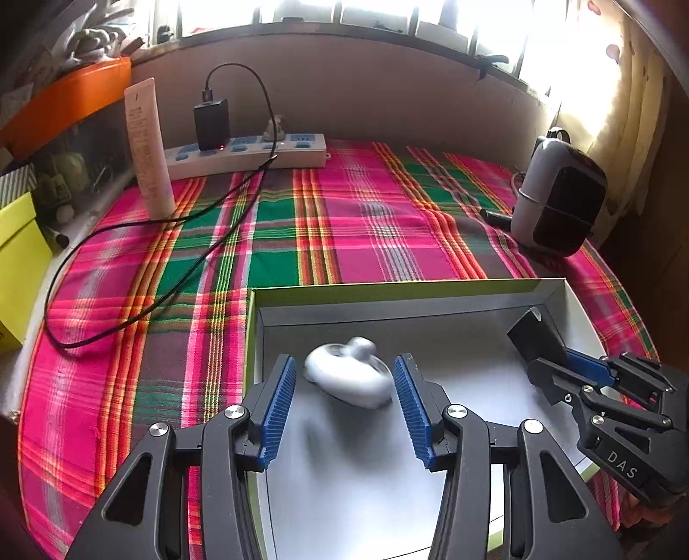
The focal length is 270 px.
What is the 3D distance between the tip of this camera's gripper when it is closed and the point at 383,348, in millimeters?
35

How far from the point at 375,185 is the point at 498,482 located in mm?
303

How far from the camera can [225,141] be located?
11.40 inches

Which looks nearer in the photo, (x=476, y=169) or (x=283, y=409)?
(x=283, y=409)

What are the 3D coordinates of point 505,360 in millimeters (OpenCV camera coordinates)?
(112, 47, 156)

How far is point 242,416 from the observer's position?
74mm

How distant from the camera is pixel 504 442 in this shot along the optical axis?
63 millimetres

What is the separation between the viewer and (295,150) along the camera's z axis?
0.940 feet

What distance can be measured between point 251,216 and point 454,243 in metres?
0.193

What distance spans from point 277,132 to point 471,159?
37.1 cm

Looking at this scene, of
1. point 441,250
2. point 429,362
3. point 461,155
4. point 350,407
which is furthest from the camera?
point 461,155

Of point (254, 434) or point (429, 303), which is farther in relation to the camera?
point (429, 303)

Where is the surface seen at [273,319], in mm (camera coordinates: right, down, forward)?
(-42, 16, 152)

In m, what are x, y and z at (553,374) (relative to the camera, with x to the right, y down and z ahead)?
(0.133, 0.052, 0.124)

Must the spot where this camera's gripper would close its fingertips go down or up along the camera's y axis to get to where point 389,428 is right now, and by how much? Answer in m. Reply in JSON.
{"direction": "down", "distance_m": 0.036}

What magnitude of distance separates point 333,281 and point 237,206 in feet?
0.446

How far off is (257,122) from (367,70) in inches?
8.41

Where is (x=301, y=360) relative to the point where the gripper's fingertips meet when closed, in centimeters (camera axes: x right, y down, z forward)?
(-2.4, 0.3, 1.5)

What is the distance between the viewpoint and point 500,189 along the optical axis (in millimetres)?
357

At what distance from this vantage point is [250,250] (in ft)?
0.654

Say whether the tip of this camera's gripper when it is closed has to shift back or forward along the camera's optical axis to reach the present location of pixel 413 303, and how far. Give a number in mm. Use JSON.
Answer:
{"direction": "forward", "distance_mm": 30}

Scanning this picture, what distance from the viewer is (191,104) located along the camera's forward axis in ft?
1.033

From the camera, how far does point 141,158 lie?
16.9cm

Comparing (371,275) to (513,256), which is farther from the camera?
(513,256)

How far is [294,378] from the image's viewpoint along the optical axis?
117mm

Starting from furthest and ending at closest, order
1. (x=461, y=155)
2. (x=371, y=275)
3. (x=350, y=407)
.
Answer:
(x=461, y=155), (x=371, y=275), (x=350, y=407)

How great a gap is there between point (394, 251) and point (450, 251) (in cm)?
5.5
